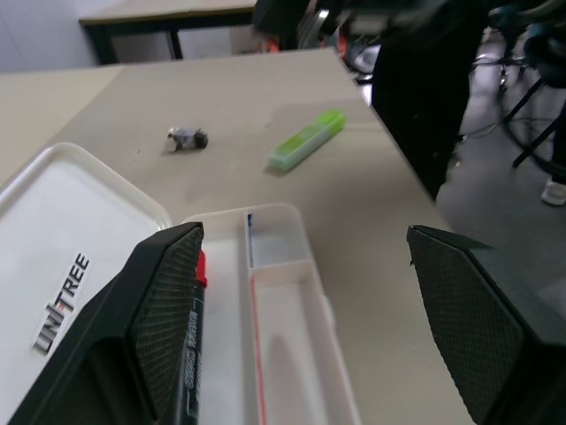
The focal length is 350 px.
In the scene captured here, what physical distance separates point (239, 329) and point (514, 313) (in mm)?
148

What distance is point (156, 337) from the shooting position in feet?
0.221

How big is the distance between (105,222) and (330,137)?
0.244 m

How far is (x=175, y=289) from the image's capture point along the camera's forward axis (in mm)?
79

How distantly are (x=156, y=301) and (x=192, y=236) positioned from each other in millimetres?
30

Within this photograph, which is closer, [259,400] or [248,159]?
[259,400]

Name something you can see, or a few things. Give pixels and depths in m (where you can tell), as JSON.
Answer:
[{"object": "grey floor", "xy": [523, 204]}, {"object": "small grey stub", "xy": [187, 137], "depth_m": 0.355}, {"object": "dark-clothed person", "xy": [424, 80]}]

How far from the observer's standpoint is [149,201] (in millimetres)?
233

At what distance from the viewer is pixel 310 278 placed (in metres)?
0.208

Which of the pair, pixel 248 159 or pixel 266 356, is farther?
pixel 248 159

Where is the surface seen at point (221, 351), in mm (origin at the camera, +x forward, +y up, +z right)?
(176, -70, -31)

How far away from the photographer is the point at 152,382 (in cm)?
6.5

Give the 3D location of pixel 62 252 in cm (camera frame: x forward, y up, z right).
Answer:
(16.0, -1.8, -10.2)

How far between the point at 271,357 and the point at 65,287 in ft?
0.330

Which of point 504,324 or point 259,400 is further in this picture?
point 259,400

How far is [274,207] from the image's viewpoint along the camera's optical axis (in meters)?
0.258

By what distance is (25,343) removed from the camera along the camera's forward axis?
126 mm

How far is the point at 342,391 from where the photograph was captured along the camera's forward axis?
0.155 meters
